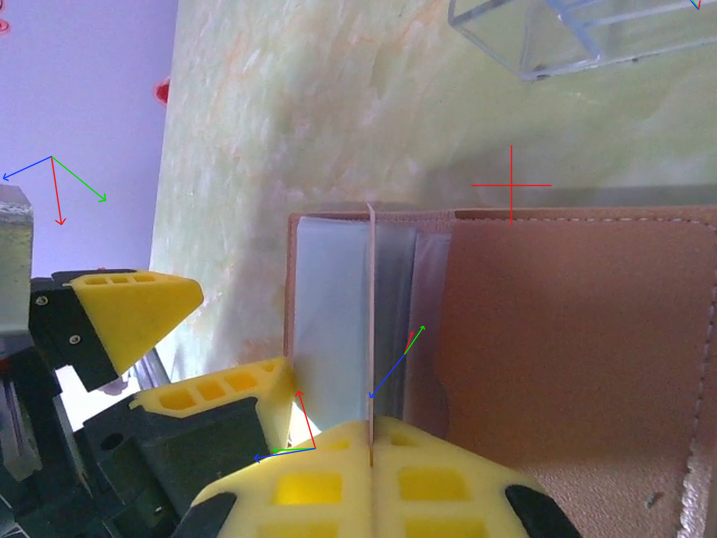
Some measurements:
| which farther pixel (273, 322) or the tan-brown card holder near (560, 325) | pixel (273, 322) |
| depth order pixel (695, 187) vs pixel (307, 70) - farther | pixel (307, 70) |
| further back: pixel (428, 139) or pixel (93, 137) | pixel (93, 137) |
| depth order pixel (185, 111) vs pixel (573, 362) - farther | pixel (185, 111) |
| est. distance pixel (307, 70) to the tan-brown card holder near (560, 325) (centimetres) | 17.3 |
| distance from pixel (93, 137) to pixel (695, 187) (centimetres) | 63.1 |
